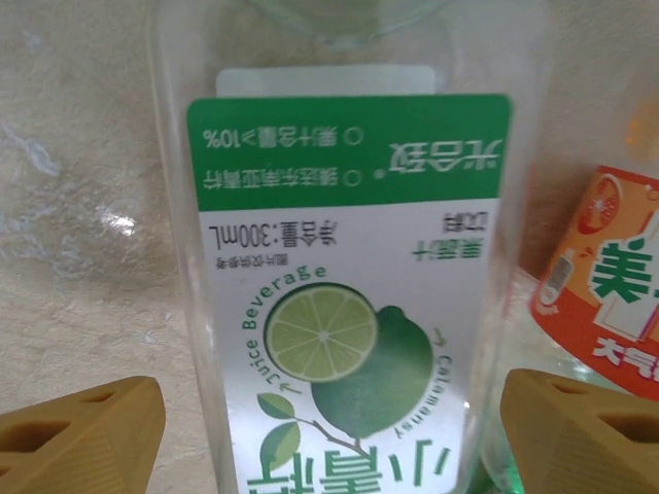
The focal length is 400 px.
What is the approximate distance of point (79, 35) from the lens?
0.292 feet

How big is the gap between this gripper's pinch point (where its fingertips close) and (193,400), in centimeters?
6.0

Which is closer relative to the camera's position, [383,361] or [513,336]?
[383,361]

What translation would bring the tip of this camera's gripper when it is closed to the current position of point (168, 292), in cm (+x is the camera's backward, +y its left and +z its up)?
(-2.1, 4.6, 2.0)

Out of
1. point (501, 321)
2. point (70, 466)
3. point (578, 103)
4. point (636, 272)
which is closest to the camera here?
point (70, 466)

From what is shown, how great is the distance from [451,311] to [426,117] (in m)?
0.037

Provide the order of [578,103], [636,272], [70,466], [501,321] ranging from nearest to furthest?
[70,466] < [636,272] < [578,103] < [501,321]

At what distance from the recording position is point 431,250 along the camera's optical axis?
71 millimetres

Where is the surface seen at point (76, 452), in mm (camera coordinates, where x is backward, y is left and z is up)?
(-65, 41, -34)

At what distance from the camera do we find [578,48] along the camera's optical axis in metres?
0.102

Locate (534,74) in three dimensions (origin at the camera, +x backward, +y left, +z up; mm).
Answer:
(-103, -54, 44)

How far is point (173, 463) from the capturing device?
0.461 ft

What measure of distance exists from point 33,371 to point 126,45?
0.324 feet

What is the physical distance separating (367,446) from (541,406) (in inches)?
1.45

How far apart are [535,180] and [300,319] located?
0.083 m

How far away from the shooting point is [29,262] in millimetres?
107

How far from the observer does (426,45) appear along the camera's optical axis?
9.7 cm

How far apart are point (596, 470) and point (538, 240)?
73 mm

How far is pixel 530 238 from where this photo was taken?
121 mm

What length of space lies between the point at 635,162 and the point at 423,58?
0.071m

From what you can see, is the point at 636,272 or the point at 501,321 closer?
the point at 636,272

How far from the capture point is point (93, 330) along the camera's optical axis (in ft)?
0.384

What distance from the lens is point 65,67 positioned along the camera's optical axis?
0.091 metres

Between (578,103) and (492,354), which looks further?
(492,354)

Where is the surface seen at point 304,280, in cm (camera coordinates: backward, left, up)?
(-7.1, 0.4, -0.6)

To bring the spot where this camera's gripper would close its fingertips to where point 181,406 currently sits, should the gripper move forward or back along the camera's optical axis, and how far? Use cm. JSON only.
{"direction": "forward", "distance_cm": 3.7}

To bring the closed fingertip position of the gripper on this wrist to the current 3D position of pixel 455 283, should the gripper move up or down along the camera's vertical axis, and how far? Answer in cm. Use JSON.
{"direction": "up", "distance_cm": 2.7}
